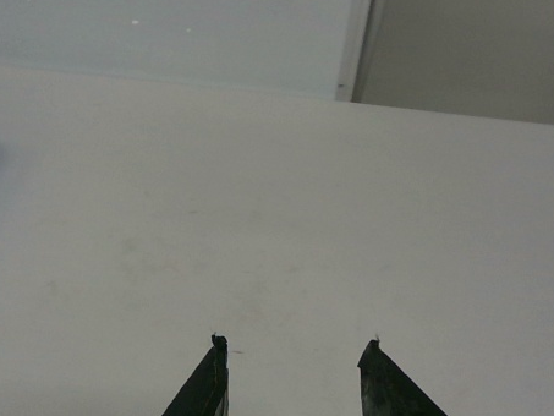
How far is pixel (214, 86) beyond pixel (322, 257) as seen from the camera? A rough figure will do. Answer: Pixel (214, 86) sits 18cm further back.
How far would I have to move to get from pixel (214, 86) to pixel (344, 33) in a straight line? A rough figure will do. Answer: It comes to 15cm.
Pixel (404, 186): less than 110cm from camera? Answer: Yes.
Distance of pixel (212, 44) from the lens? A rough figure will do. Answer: About 55cm.
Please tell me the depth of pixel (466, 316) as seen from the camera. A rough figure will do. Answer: 36cm or so.
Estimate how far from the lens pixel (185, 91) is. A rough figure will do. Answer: Its depth is about 55cm.
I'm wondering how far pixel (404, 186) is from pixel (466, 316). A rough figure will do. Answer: Straight line: 15cm.
